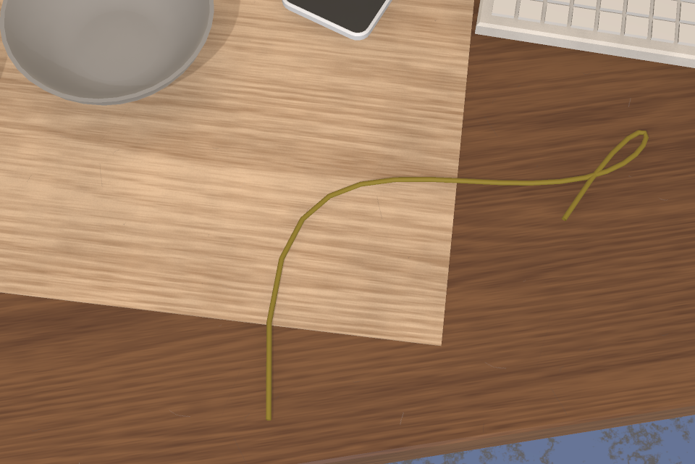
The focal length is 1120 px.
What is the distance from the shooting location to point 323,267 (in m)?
0.732

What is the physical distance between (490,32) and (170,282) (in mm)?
291

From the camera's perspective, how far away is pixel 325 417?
0.690 m

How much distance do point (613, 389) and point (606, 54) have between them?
250 mm

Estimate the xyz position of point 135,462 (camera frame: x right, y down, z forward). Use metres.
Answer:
(-0.129, 0.139, 0.678)

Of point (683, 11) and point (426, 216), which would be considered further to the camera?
point (683, 11)

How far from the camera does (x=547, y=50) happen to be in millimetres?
807

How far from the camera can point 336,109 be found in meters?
0.783

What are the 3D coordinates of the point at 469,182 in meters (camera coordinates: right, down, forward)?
(0.083, -0.034, 0.756)

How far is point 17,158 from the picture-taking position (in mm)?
765

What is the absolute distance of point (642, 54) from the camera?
79.6 cm

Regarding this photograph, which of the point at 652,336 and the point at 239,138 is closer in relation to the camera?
the point at 652,336

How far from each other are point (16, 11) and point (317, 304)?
11.60 inches

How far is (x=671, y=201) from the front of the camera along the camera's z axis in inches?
29.75

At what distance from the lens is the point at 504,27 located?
799 mm

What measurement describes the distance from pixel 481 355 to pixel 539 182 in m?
0.130

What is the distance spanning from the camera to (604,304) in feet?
2.373

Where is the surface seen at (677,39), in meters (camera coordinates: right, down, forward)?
(0.235, -0.137, 0.794)

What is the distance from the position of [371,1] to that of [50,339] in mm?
330

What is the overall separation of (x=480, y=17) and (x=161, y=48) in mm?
229
